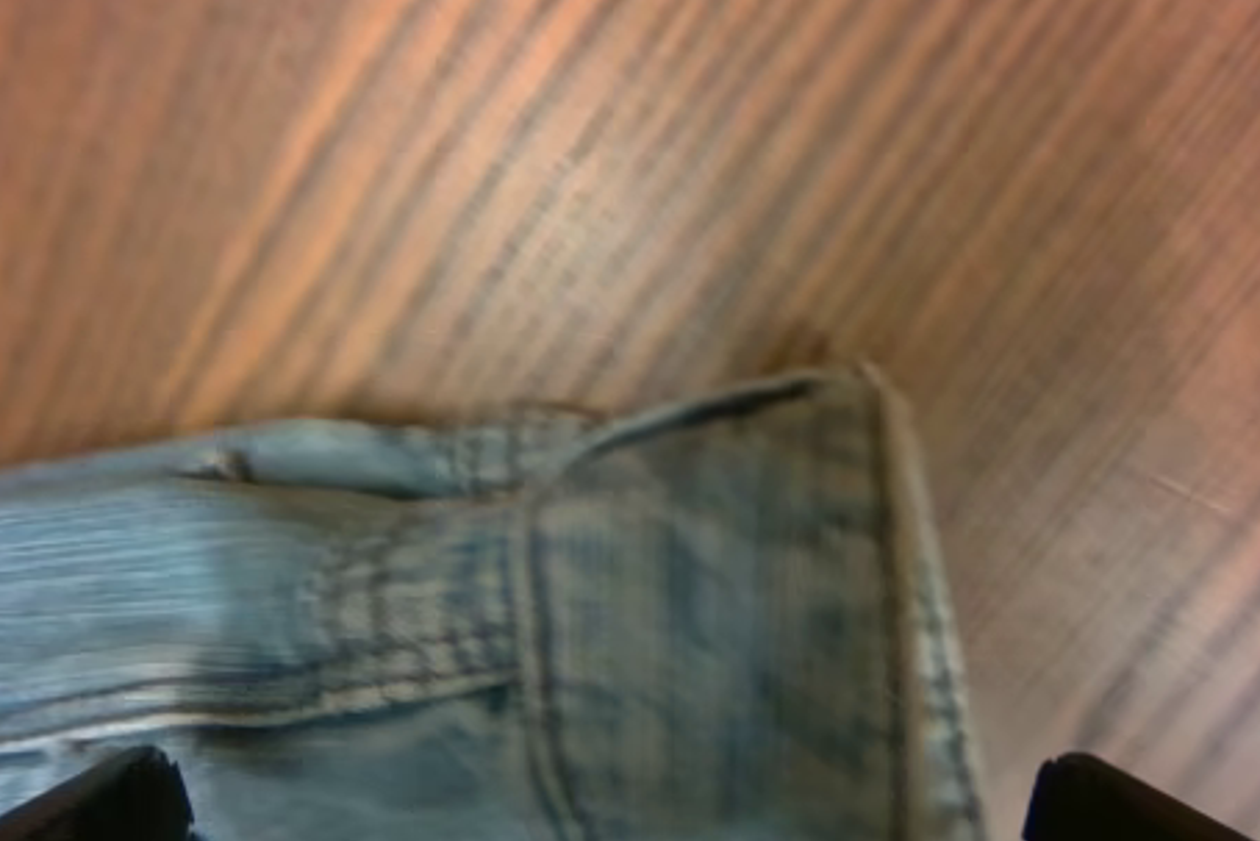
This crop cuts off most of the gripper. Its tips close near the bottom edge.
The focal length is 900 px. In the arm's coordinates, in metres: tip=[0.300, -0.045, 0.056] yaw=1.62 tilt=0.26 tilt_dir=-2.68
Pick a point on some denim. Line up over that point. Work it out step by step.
Denim: at (531, 656)
Spot straight below the gripper: (641, 617)
Error right in the picture: about -0.017 m
Error up in the picture: about -0.007 m
Picture right, in the arm's axes = (cos(yaw), sin(yaw)) = (cos(1.62), sin(1.62)) = (-0.049, 0.999)
Picture up, in the arm's axes = (-sin(yaw), cos(yaw)) = (-0.999, -0.049)
Move = error right * picture right + error up * picture up = -0.017 * (-0.049, 0.999) + (-0.007) * (-0.999, -0.049) = (0.008, -0.017) m
Target = tip + move = (0.300, -0.045) + (0.008, -0.017) = (0.308, -0.062) m
Distance to move = sqrt(0.008^2 + (-0.017)^2) = 0.019 m
Lined up already (within 0.02 m)? 0.019 < 0.02, so yes
